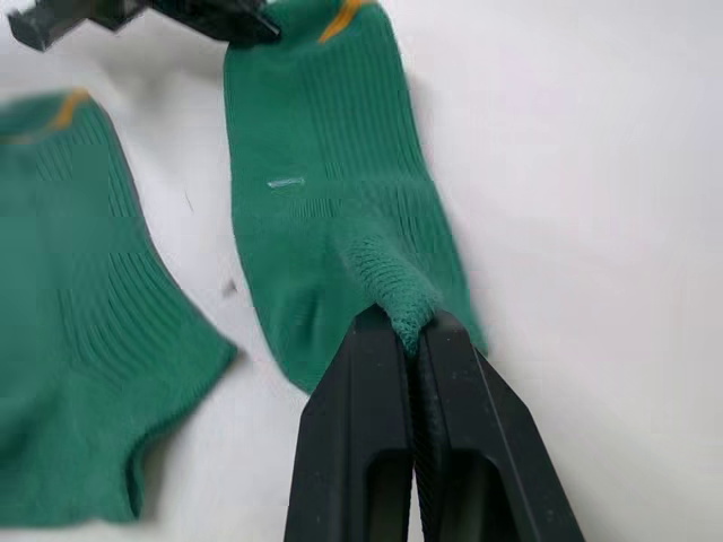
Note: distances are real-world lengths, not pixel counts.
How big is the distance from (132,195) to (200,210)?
1.24 inches

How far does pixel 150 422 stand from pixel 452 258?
0.382ft

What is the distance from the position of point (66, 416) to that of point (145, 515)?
44 mm

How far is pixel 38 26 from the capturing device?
0.568 feet

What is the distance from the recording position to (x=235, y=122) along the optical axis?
0.20m

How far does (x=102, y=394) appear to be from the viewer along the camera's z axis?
15.2 cm

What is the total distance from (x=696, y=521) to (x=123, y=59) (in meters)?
0.33

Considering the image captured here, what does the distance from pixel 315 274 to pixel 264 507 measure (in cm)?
7.5

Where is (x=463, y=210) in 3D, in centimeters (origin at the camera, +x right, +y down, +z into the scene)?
(4.5, -2.5, 19.2)

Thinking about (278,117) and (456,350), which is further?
(278,117)

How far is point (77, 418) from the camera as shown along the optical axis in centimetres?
14.7

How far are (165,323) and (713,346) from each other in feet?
0.65

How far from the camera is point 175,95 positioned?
0.781ft

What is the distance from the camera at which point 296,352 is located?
14.4 cm

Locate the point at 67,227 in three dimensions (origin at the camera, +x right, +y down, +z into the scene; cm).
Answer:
(-12.7, -1.7, 19.1)

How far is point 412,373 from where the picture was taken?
0.07m

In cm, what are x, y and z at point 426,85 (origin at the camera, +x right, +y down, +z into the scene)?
(3.5, -9.6, 23.2)

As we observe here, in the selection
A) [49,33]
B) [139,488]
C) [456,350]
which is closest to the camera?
[456,350]

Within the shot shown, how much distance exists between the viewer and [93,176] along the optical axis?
0.20 metres

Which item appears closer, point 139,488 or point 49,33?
point 139,488

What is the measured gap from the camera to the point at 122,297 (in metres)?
0.17

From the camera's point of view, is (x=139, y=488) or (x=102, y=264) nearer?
(x=139, y=488)

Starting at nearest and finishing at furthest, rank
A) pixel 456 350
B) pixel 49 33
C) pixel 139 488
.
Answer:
pixel 456 350, pixel 139 488, pixel 49 33
